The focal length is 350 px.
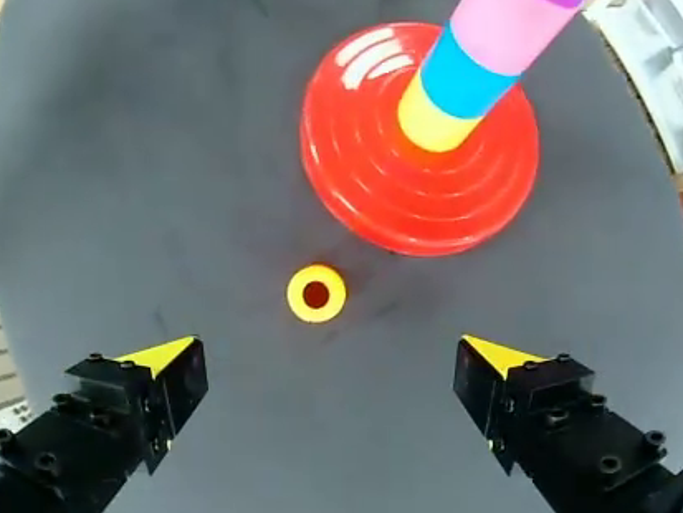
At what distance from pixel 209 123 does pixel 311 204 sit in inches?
3.85

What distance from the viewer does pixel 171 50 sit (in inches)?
8.99

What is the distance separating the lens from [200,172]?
22.6 cm

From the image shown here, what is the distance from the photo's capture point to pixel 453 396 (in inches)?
8.84

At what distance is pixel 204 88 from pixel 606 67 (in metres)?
0.38

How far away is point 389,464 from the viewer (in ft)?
0.72

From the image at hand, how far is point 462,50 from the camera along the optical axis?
122 mm

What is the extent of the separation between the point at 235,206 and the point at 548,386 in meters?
0.21

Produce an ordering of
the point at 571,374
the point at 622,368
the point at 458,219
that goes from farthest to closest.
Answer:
the point at 622,368 > the point at 458,219 > the point at 571,374

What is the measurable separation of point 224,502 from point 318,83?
0.32 metres

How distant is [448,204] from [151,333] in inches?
8.68

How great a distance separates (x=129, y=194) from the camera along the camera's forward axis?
22.4 centimetres

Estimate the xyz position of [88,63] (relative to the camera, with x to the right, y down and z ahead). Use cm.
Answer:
(-24.0, -17.3, 22.6)

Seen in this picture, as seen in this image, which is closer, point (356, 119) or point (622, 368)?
point (356, 119)

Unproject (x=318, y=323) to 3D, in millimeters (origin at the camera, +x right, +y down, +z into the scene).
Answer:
(-15, 43, 224)

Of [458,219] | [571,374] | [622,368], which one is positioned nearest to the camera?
[571,374]

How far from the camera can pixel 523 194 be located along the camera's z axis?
210 millimetres

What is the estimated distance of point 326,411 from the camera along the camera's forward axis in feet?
0.73

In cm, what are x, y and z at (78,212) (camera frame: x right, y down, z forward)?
(-21.1, -2.9, 22.2)

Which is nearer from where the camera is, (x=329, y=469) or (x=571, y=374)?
(x=571, y=374)

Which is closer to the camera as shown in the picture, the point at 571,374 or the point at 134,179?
the point at 571,374

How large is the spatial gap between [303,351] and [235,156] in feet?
0.46

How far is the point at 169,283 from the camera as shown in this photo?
22.2 centimetres
